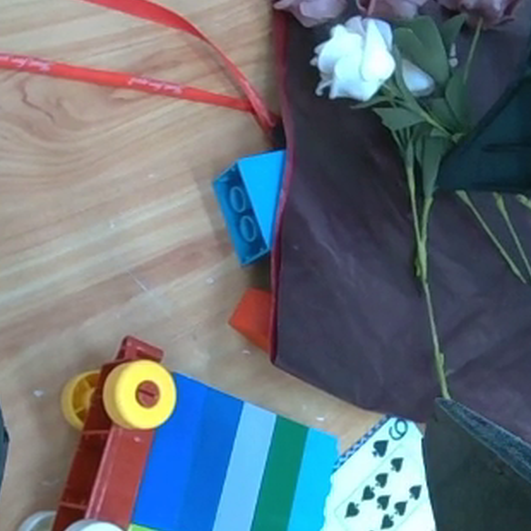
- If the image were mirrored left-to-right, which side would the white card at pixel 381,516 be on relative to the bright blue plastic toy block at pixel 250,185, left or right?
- left
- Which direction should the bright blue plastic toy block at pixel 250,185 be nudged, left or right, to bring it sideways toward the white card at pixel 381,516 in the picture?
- right
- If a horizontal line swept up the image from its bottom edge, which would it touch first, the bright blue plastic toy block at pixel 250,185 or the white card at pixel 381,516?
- the white card
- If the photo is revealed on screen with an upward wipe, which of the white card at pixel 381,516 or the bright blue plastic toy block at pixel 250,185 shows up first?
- the white card
